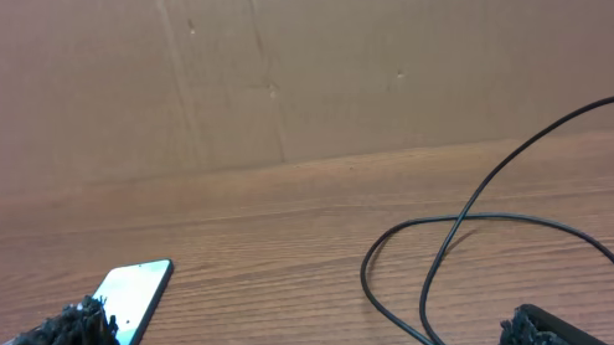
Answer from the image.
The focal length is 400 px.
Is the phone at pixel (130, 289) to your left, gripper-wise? Yes
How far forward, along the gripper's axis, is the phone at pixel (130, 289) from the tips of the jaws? About 9.9 inches.
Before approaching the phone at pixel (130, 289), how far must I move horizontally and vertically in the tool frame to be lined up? 7.5 inches left; 8.1 inches down.
